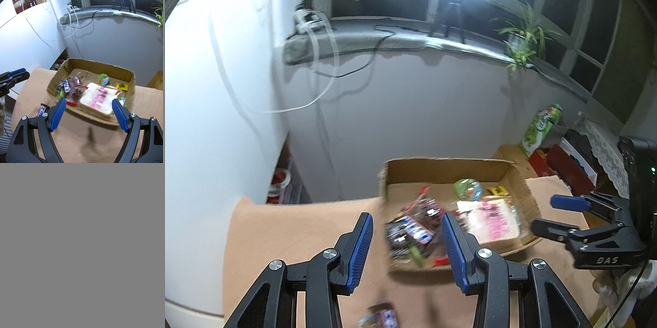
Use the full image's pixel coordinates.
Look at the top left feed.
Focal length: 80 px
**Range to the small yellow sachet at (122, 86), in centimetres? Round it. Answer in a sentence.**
In camera coordinates, the small yellow sachet at (122, 86) has a depth of 23 cm.

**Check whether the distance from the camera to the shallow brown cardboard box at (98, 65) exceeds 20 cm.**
yes

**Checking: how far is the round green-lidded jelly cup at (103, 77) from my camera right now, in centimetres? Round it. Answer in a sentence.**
The distance between the lens and the round green-lidded jelly cup at (103, 77) is 26 cm.

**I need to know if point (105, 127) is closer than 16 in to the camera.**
yes

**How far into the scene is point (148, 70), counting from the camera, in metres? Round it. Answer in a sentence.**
The camera sees point (148, 70) at a depth of 0.53 m.

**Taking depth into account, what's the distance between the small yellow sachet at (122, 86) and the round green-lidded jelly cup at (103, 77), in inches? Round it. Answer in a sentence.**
The segment joining the small yellow sachet at (122, 86) and the round green-lidded jelly cup at (103, 77) has a length of 3 in.

